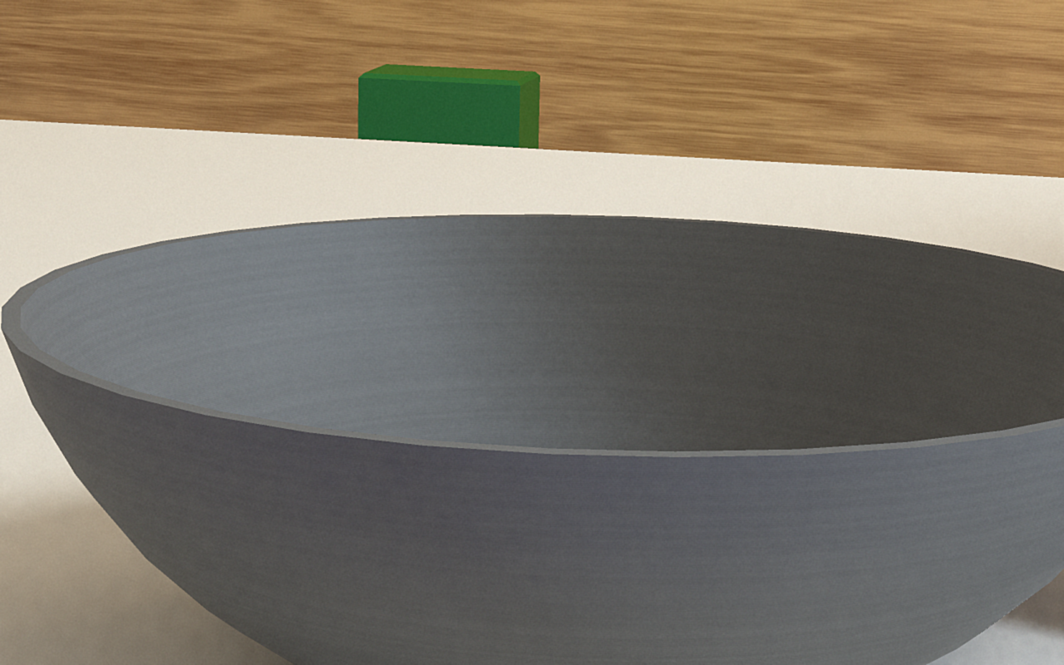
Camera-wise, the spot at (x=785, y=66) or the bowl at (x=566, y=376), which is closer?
The bowl at (x=566, y=376).
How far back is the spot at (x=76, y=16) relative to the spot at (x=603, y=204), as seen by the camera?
2.309 m.
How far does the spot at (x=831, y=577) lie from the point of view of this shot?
0.401 m.
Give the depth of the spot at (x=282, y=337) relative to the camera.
0.542 m.
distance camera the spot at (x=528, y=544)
0.392 m.
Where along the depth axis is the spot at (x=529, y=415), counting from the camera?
0.555 m.
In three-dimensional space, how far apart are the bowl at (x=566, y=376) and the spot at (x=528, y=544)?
0.169 m.
